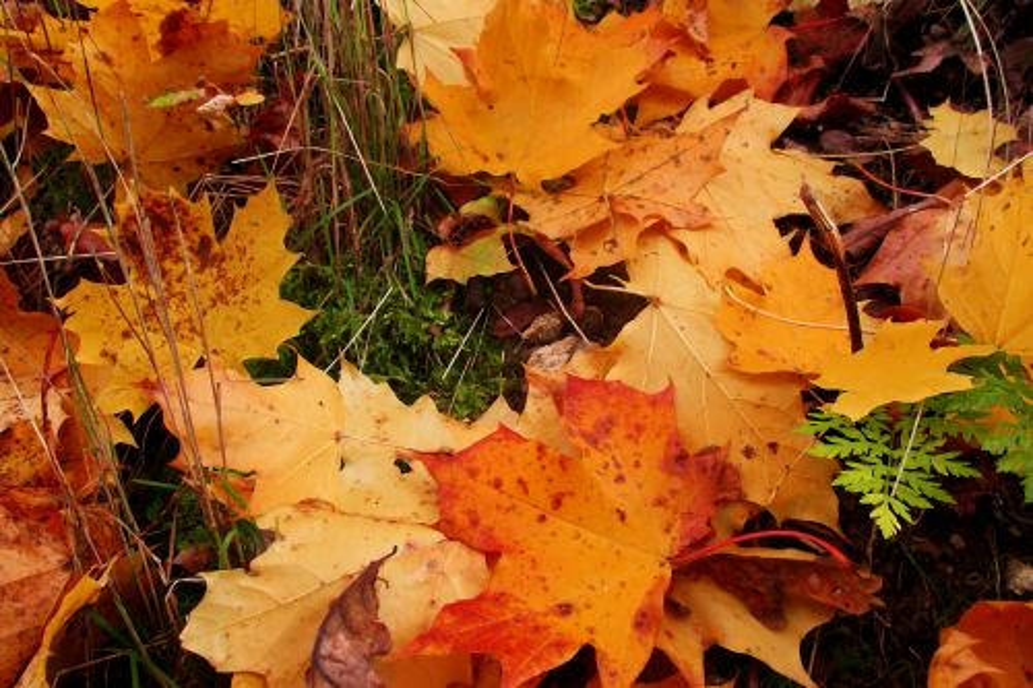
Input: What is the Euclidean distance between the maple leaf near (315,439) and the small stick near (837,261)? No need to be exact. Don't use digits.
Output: Twenty-three centimetres
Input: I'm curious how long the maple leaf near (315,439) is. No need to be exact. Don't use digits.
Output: Fourteen centimetres
